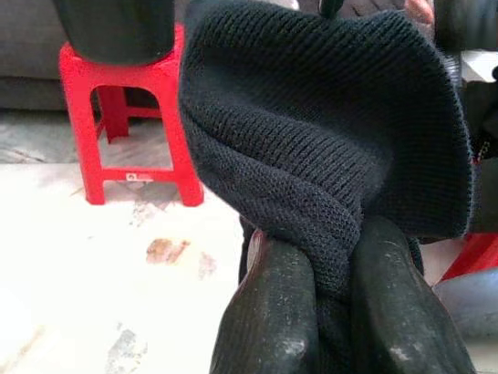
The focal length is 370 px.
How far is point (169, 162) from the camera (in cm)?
114.9
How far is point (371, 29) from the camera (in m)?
0.07
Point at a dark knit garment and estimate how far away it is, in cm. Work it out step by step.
Location: (323, 123)
Edges: (250, 221), (463, 123)
Apparent span = √((463 - 250)² + (221 - 123)²) = 234 px
Physical span ≈ 5.2 cm
Distance from the camera = focal length × physical span / apparent span = 370 × 5.2 / 234 = 8.2 cm
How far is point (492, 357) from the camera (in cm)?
30.4
